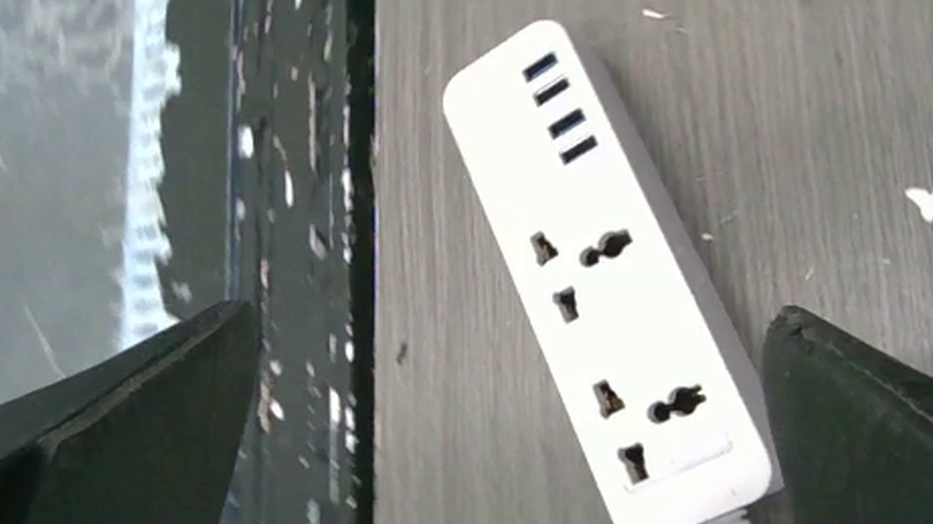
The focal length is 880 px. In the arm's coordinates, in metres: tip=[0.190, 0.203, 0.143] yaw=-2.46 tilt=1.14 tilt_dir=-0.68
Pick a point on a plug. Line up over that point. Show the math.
Plug: at (658, 381)
Spot straight below the gripper: (663, 358)
Error right in the picture ≈ -0.002 m
Error up in the picture ≈ -0.006 m
Picture right, in the arm's axes = (cos(yaw), sin(yaw)) = (cos(-2.46), sin(-2.46)) = (-0.777, -0.630)
Picture up, in the arm's axes = (-sin(yaw), cos(yaw)) = (0.630, -0.777)
Move = error right × picture right + error up × picture up = -0.002 × (-0.777, -0.630) + (-0.006) × (0.630, -0.777) = (-0.002, 0.006) m
Target = tip + move = (0.190, 0.203) + (-0.002, 0.006) = (0.188, 0.209) m
Length of the move = √((-0.002)² + 0.006²) = 0.006 m
Lined up already (within 0.02 m)? 0.006 < 0.02, so yes
